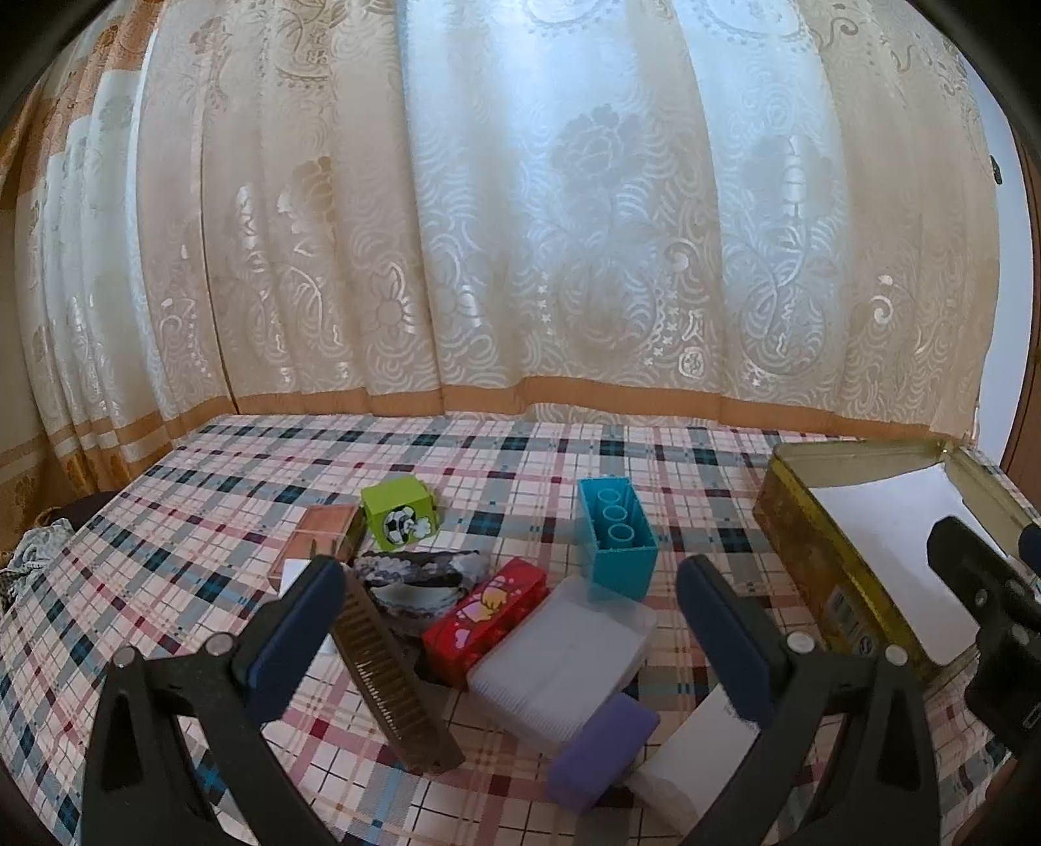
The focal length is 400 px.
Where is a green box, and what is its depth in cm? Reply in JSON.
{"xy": [399, 506], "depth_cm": 22.9}
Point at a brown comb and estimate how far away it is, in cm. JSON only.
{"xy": [392, 692], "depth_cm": 12.9}
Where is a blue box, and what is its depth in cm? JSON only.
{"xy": [623, 571], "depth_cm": 17.9}
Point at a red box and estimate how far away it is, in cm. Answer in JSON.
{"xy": [493, 609], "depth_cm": 16.1}
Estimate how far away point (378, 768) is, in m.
0.116
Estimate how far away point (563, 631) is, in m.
0.157
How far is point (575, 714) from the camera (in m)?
0.120
